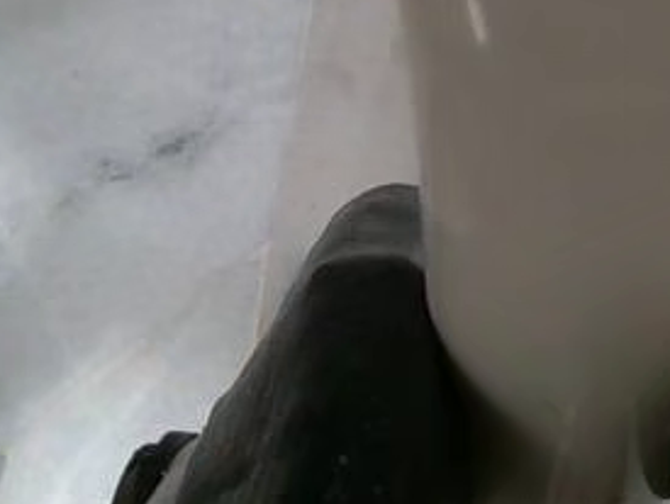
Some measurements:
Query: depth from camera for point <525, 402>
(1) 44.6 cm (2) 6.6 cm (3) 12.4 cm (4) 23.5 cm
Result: 2
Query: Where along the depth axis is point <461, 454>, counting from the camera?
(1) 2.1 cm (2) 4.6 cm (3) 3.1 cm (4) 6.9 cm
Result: 4
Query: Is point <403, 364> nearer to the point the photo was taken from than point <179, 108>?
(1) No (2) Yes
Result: 2
